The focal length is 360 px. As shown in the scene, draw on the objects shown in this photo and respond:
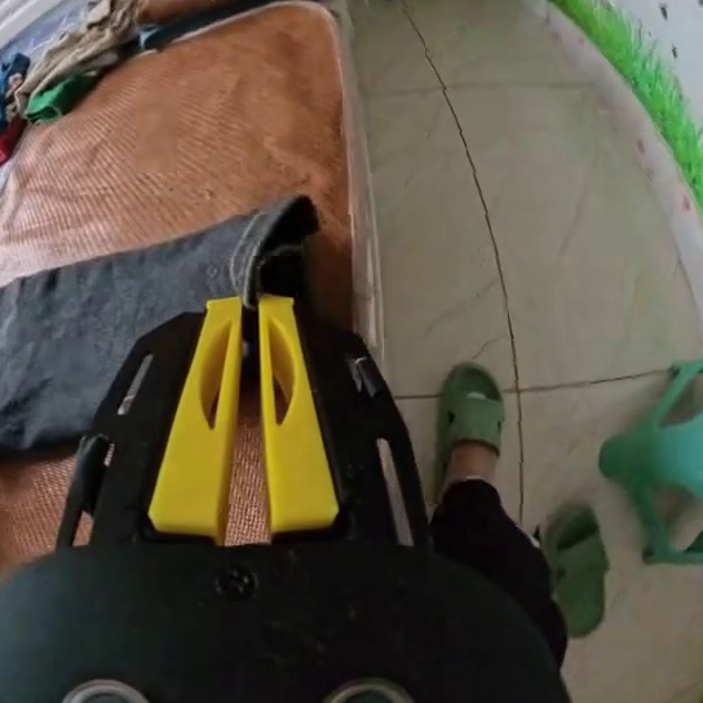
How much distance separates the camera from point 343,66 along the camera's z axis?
16.20 inches

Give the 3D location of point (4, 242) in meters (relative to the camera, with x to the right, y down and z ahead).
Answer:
(-0.584, -0.176, 0.407)

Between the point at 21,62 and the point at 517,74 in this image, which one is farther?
the point at 517,74

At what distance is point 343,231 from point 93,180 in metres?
0.41

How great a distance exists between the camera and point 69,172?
428mm

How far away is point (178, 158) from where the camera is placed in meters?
0.39

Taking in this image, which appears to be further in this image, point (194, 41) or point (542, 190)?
point (542, 190)

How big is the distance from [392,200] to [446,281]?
10.75 inches

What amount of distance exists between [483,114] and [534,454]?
99.9 cm

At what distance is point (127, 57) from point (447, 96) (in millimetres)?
998

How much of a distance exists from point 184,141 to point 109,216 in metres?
0.15

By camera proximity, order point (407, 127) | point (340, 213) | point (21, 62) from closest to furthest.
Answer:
point (340, 213) < point (21, 62) < point (407, 127)

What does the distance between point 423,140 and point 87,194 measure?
95.4 cm

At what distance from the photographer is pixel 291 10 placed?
449mm

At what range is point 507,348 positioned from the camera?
2.768ft

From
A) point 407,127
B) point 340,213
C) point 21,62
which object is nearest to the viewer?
point 340,213

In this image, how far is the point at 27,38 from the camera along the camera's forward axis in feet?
2.43

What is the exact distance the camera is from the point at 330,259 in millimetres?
322

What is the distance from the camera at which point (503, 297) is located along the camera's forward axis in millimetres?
870

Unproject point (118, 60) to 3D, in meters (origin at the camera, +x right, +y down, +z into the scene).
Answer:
(-0.462, -0.618, 0.495)

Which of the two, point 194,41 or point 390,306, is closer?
point 194,41

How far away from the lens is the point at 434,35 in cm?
112.8

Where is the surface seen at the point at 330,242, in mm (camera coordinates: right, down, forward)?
(-18, -100, 326)
